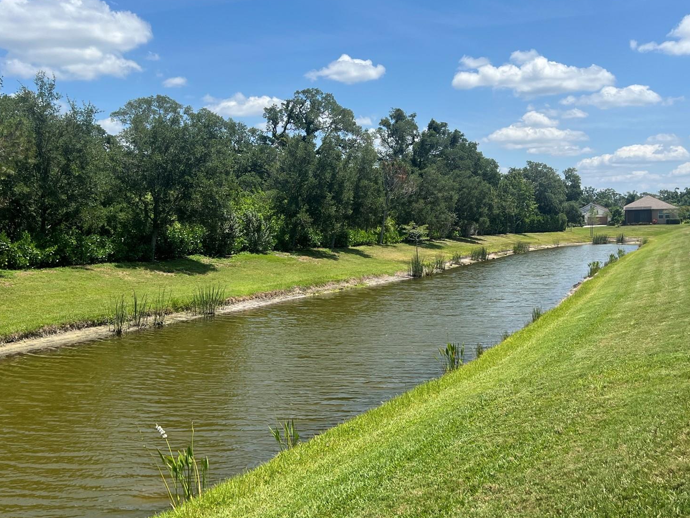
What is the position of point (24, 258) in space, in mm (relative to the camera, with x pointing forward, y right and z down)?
(25193, -14264, -45)

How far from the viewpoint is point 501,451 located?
652 cm

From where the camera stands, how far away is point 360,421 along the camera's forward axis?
389 inches

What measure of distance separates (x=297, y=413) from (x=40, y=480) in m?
4.71

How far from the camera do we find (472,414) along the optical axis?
26.9 ft

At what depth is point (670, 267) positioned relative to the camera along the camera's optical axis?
25.6 meters

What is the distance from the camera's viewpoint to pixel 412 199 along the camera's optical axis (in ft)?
227

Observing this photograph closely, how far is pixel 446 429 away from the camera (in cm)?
786

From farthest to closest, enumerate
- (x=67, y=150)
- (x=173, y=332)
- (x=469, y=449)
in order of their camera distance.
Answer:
(x=67, y=150)
(x=173, y=332)
(x=469, y=449)

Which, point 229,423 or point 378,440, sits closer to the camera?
point 378,440

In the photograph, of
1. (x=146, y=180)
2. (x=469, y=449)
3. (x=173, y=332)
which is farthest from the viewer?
(x=146, y=180)

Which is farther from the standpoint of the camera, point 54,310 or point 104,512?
point 54,310

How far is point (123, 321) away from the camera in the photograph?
20386mm

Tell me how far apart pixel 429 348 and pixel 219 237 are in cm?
2322

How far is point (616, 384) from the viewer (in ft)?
26.4

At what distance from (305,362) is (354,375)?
210 centimetres

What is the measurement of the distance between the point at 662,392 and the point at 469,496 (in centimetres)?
332

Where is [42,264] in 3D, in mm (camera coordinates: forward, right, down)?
(26522, -14157, 242)

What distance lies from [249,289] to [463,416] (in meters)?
21.7

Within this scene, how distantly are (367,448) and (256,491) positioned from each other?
1.68m

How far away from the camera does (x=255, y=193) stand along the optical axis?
189 ft

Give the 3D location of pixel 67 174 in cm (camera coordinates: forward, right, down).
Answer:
(2808, -1379, -422)

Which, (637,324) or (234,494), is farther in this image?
(637,324)
